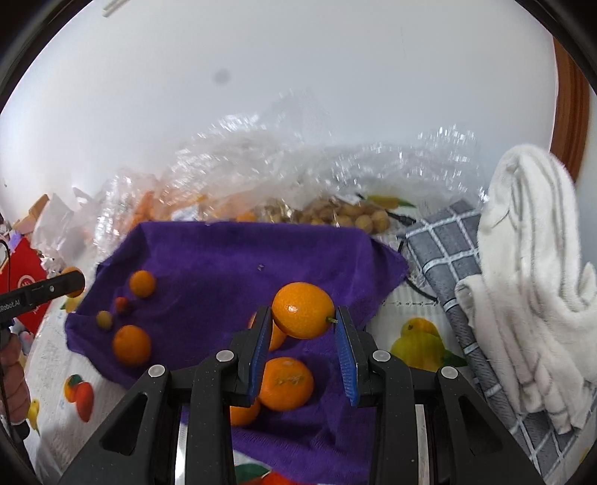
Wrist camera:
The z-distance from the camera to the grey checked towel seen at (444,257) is 19 centimeters.
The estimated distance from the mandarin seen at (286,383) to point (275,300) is 6 centimeters.
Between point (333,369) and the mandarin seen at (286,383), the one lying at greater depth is point (333,369).
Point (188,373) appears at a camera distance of 7 centimeters.
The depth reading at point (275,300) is 12 centimeters.
